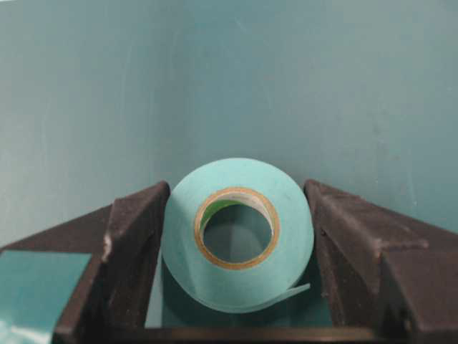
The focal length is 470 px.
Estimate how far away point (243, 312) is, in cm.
14.5
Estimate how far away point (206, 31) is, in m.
0.21
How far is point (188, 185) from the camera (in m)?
0.16
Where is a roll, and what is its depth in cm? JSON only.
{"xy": [248, 286], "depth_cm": 14.3}
